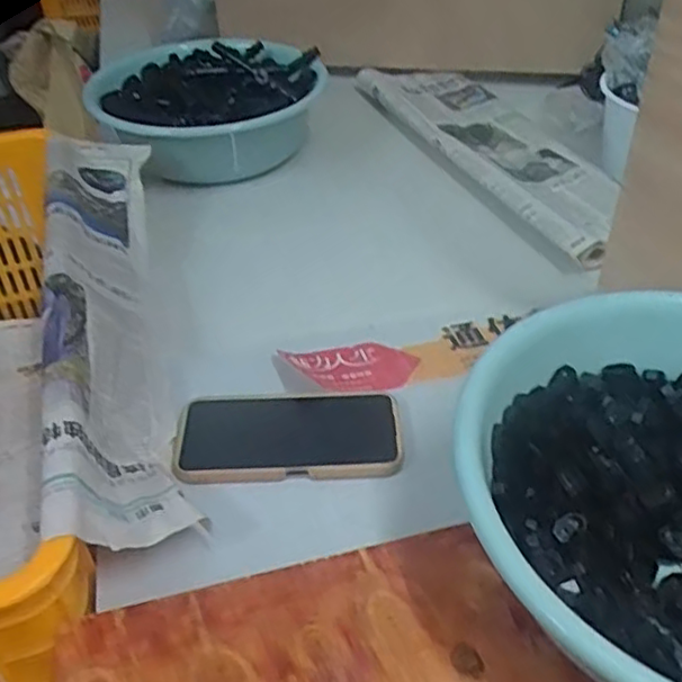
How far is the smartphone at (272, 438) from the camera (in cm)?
55.3
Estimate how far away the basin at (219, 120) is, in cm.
97.7
